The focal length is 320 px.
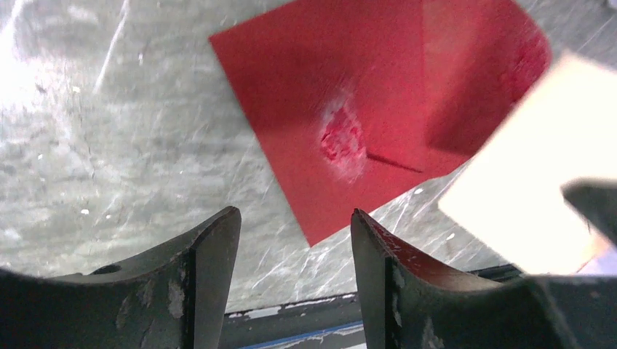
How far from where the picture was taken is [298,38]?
153 millimetres

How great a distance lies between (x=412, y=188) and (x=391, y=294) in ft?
0.64

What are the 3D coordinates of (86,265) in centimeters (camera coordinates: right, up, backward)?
(-13.3, -5.3, -18.6)

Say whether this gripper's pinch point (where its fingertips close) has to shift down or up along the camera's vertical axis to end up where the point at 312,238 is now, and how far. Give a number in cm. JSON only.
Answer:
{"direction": "down", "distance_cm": 3.2}

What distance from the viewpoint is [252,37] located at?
0.476 ft

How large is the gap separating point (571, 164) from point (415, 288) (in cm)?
13.1

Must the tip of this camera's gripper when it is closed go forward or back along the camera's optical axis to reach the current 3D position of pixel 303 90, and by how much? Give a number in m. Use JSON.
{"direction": "forward", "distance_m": 0.020}

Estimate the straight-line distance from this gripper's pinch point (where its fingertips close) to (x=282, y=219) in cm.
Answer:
7.8

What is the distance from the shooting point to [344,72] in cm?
17.2

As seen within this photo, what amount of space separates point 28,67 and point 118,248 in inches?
4.27

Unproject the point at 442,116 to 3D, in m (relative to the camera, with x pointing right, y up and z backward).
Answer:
(0.094, 0.042, -0.220)

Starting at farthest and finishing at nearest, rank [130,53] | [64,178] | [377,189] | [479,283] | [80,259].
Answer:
[377,189] → [80,259] → [64,178] → [130,53] → [479,283]

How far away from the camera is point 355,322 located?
1.230ft

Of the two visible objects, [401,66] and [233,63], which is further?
[401,66]

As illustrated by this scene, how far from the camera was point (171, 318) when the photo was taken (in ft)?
0.25

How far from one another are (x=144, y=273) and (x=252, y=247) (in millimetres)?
162

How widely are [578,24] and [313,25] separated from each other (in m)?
0.20

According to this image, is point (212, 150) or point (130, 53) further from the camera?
point (212, 150)

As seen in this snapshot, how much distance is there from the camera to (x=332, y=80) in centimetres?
17.2

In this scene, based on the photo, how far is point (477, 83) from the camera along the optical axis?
8.42 inches

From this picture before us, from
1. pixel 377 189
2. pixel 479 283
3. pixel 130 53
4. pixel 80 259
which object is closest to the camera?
pixel 479 283

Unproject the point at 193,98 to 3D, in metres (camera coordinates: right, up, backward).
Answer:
(-0.056, 0.038, -0.152)

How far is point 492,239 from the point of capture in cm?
18.7

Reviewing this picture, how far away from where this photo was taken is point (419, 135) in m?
0.22

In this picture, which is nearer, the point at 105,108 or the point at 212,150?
the point at 105,108

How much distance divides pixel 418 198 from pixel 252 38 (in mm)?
194

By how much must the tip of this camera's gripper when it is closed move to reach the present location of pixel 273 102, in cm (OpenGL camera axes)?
(-1.2, 5.7, -1.9)
